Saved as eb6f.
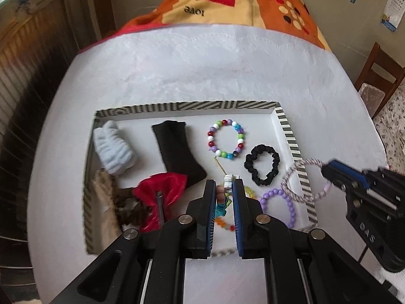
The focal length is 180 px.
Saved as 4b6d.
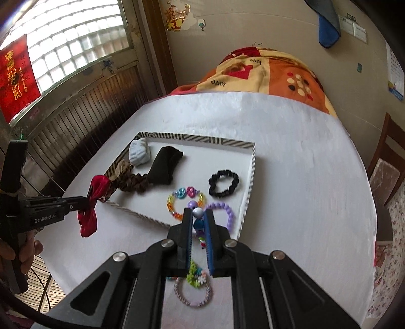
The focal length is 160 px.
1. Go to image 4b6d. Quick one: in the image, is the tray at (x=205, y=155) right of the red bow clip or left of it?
Right.
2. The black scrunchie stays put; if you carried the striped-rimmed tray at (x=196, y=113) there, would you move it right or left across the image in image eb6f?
Right.
